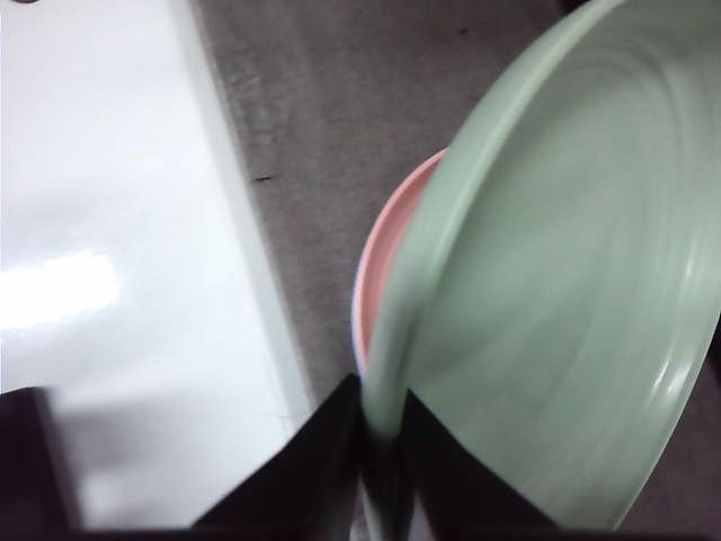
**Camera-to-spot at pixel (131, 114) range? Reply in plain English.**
Somewhere near 0.261 metres.

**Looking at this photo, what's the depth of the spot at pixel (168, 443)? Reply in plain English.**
Looks like 0.249 metres.

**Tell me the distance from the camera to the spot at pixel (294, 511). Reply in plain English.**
Maybe 0.070 metres.

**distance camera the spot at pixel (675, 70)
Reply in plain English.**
I'd estimate 0.150 metres.

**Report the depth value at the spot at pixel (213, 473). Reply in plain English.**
0.252 metres.

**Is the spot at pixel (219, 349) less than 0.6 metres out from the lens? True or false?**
True

